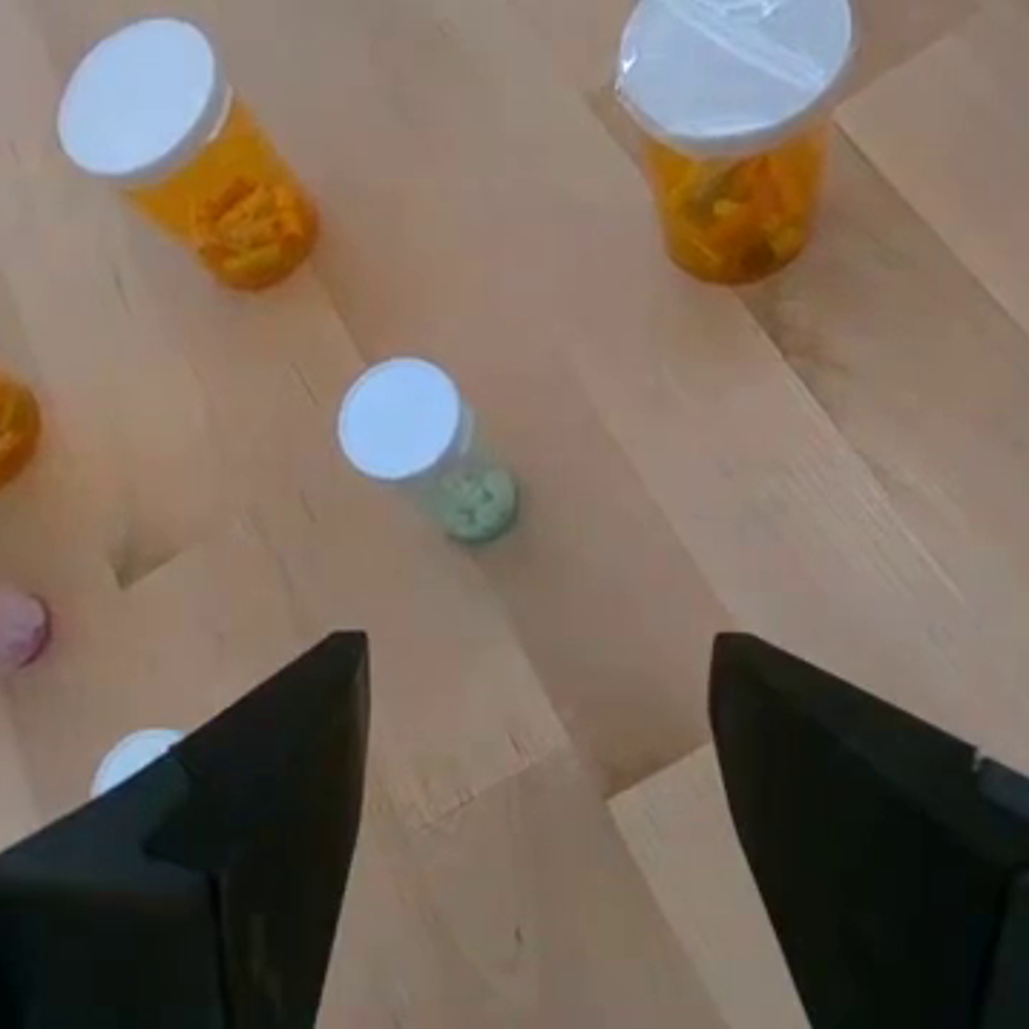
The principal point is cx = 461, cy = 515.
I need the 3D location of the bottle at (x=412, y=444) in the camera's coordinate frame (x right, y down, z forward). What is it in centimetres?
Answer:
(-0.9, -1.3, 18.6)
